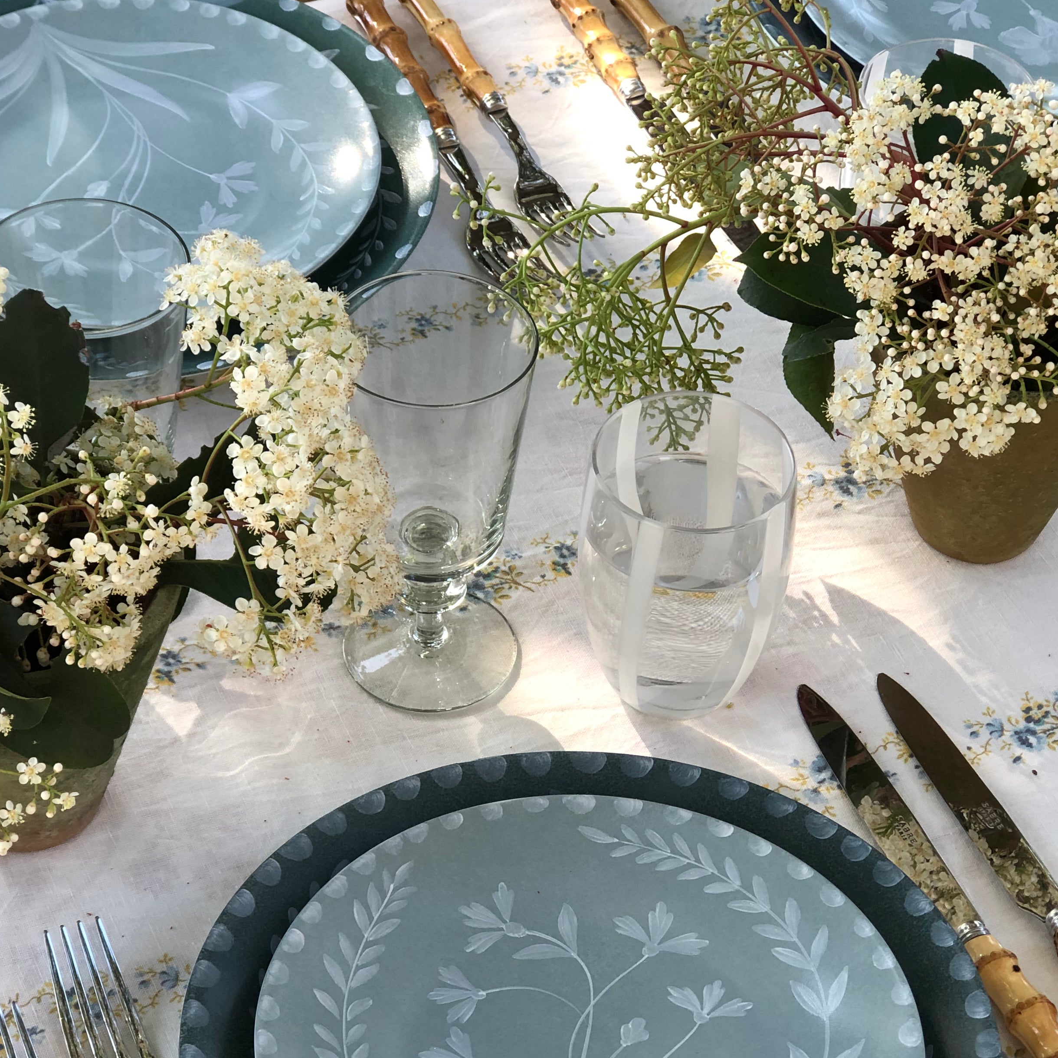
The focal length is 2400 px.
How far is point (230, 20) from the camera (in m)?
1.075
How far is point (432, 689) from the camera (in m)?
0.922
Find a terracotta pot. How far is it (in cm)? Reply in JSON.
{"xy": [1014, 478], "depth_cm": 93.1}
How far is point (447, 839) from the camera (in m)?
0.841
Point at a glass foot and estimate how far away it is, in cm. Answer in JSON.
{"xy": [438, 667], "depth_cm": 93.1}
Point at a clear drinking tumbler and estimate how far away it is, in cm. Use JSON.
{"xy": [685, 547], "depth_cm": 87.3}
